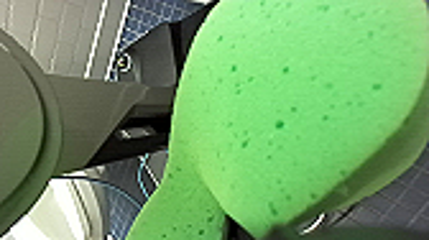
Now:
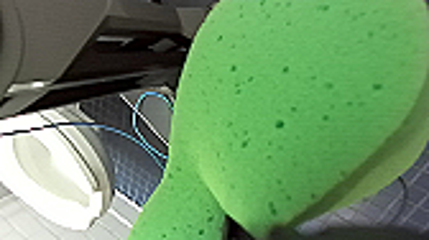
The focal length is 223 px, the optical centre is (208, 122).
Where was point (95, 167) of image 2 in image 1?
[93, 215]
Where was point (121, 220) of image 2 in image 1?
out of view
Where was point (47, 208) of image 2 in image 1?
out of view
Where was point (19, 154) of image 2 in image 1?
hidden
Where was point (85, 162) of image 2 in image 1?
[83, 206]
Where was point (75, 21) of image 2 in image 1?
[105, 117]
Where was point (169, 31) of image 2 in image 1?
hidden
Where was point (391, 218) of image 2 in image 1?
out of view
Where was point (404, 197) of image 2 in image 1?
out of view
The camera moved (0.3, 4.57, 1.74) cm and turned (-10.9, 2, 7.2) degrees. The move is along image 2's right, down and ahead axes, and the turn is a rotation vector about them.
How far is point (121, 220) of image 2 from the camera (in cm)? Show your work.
Same point in image 1: out of view, so can't triangulate
Depth by eye ≈ 113.1 cm
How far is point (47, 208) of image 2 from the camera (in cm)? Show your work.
Same point in image 1: out of view, so can't triangulate
Depth by eye ≈ 78.2 cm
